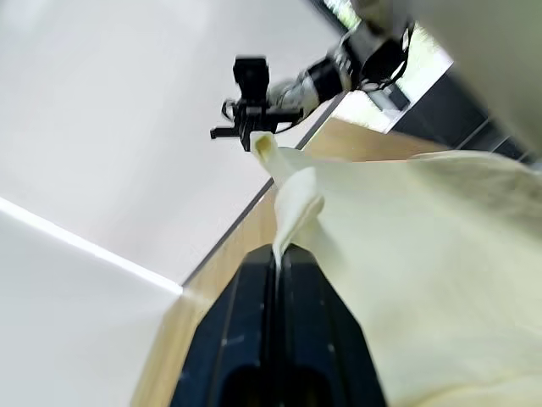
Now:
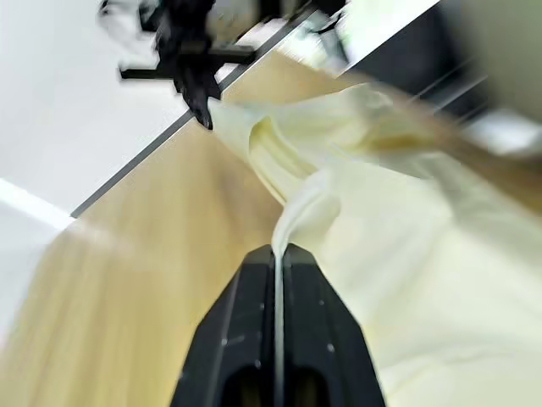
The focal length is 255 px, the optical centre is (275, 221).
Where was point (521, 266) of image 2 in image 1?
out of view
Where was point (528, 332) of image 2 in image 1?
out of view
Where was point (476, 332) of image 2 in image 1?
out of view
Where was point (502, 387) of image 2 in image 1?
out of view
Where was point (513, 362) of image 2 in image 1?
out of view
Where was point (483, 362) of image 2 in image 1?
out of view
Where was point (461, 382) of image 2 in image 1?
out of view
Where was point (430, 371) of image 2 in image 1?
out of view
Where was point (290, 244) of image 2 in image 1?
on the gripper
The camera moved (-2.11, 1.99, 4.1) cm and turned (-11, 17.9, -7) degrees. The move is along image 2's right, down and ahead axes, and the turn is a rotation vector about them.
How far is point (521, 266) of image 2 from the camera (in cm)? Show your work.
Match in image 1: out of view, so can't triangulate
Estimated depth ≈ 17.8 cm
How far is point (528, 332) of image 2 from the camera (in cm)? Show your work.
Match in image 1: out of view, so can't triangulate
Estimated depth ≈ 16.6 cm
